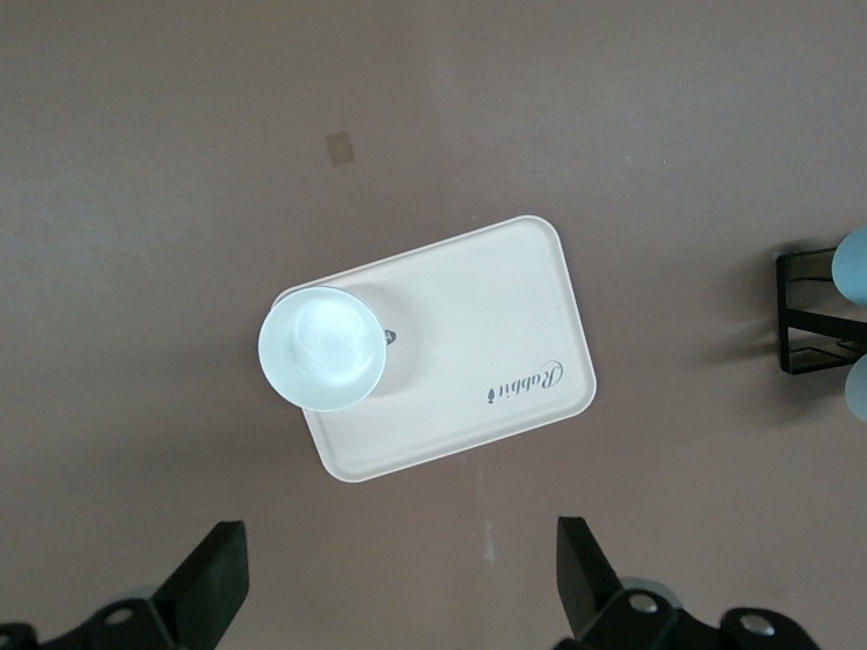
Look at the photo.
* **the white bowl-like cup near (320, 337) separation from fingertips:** 38 centimetres
